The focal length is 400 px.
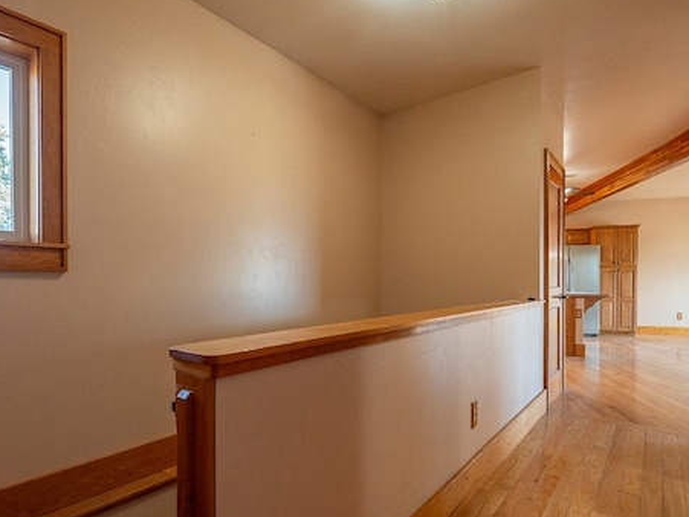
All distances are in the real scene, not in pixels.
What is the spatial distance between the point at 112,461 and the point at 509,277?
281cm

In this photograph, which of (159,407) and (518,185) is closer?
(159,407)

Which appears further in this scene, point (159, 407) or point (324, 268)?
point (324, 268)

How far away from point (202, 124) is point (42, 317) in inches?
50.7

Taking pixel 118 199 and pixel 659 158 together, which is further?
pixel 659 158

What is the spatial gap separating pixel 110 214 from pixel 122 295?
38 cm

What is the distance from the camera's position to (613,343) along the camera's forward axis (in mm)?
7126

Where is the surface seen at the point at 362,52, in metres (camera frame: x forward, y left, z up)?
(2.81, -0.10, 1.40)

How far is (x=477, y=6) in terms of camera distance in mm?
2340

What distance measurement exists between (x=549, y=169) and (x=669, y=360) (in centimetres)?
407

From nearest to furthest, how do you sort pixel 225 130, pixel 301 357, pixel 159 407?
1. pixel 301 357
2. pixel 159 407
3. pixel 225 130

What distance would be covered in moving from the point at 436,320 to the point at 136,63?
183 centimetres

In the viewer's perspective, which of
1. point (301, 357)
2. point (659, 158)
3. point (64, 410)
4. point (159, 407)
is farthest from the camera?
point (659, 158)

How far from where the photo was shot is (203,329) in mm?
2163

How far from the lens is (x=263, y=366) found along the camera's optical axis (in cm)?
87

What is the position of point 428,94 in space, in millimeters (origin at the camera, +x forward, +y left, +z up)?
(3464, -664, 1356)

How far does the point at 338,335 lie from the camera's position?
1073 mm

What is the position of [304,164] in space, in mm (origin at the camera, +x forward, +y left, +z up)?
(2986, 318, 696)

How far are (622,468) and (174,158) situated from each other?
2923 mm

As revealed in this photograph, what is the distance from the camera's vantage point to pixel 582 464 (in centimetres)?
235

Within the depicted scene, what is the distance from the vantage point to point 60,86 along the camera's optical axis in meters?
1.57

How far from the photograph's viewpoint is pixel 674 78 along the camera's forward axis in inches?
130

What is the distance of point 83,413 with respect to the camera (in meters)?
1.61
